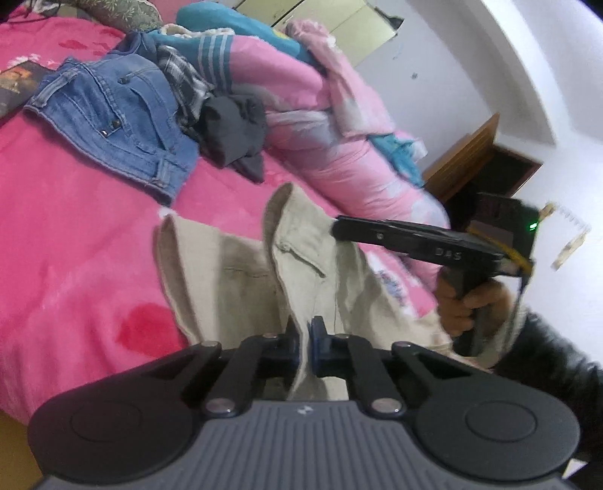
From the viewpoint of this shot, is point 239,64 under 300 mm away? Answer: No
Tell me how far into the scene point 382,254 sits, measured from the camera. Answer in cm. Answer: That's 88.2 cm.
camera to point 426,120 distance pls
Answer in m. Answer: Point 426,120 sits about 2.404 m away.
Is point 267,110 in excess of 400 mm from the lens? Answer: Yes
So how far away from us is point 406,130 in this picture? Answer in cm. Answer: That's 246.6 cm.
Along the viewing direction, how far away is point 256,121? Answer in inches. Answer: 22.4 in, roughly.
